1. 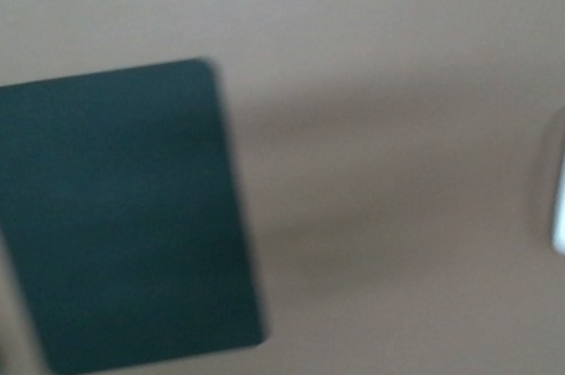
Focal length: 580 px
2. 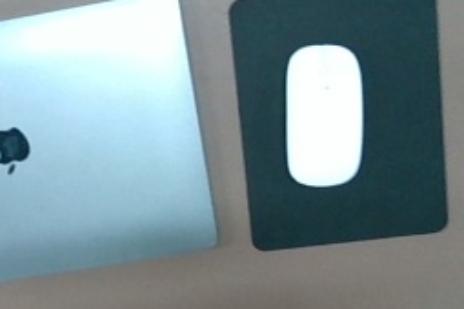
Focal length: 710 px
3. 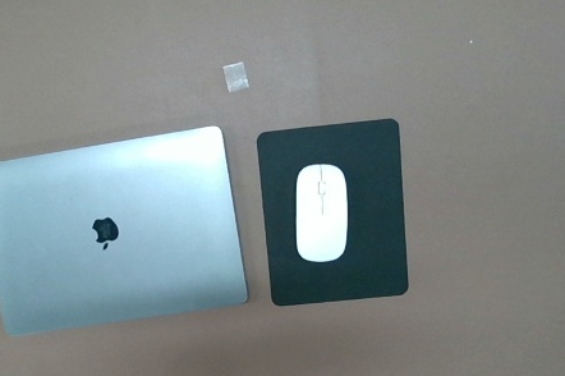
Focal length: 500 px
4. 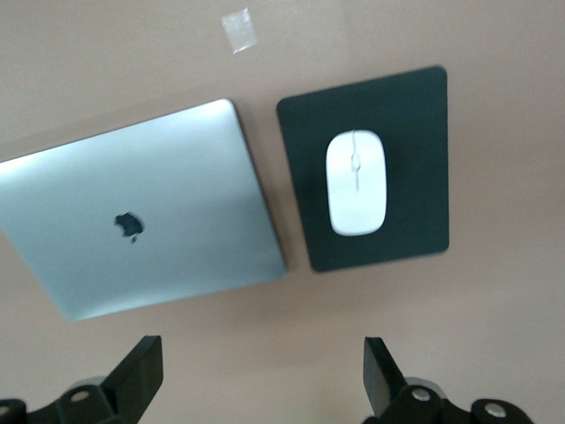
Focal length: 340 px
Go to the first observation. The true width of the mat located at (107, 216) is 6.2 inches.
